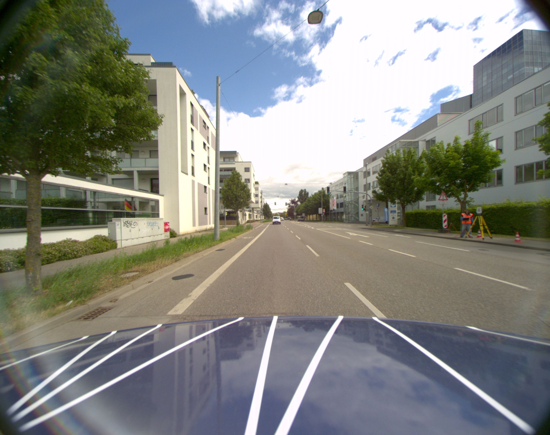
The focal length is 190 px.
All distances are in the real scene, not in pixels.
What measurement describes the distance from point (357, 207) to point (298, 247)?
53140 mm

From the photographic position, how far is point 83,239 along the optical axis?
33.6ft

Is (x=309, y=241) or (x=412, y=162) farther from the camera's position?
(x=412, y=162)

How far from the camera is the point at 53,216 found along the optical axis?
1040cm

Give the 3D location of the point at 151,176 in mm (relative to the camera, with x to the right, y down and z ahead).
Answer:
(-12841, -4439, 19936)

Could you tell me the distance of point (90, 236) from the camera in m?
10.7

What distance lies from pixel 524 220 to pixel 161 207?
27.2 meters

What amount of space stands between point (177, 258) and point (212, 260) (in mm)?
1414

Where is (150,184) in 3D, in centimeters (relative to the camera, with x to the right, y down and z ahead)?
(-1306, -366, 2007)

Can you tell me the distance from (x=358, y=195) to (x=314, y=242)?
4008cm

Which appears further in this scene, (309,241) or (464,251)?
(309,241)

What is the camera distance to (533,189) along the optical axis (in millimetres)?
19327

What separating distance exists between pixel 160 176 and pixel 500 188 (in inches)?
1497

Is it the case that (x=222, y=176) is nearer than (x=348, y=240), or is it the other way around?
(x=348, y=240)

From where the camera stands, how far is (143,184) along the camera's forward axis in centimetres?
1994

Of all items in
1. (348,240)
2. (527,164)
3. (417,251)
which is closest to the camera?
(417,251)

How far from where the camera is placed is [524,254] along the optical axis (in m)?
7.82

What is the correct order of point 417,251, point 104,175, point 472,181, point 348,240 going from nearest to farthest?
point 104,175 < point 417,251 < point 348,240 < point 472,181

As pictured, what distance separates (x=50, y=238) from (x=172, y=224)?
30.6 ft

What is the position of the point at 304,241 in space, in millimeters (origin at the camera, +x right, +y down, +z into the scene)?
(1816, 1410, 12293)

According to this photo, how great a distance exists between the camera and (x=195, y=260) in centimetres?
774

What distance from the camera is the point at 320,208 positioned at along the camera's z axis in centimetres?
6675

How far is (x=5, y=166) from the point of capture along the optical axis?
3.36 m
